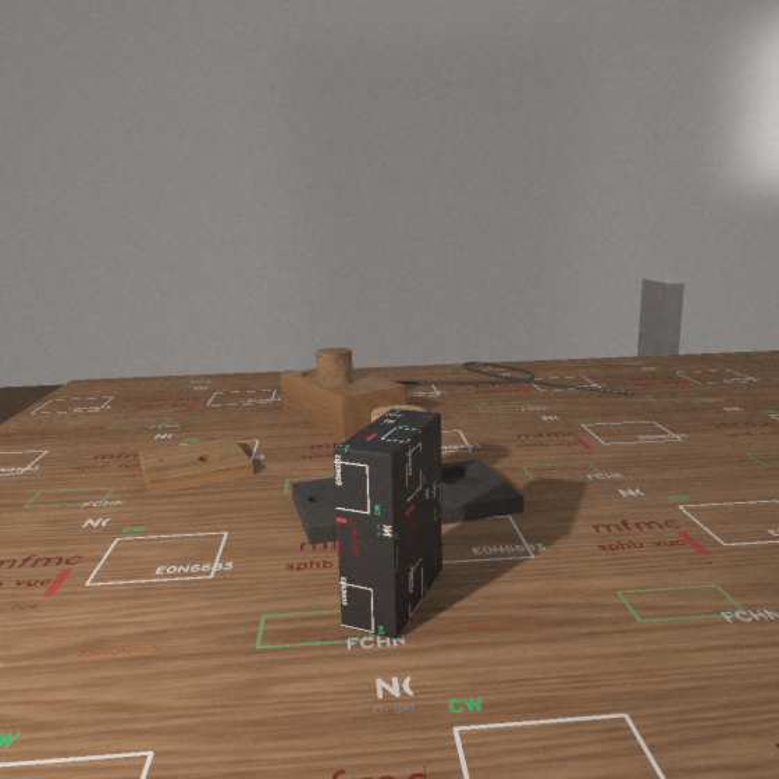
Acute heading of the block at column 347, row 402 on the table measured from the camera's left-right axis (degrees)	55
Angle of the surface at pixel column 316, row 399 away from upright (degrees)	0
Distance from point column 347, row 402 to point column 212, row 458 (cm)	11.5
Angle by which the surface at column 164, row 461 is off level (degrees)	0
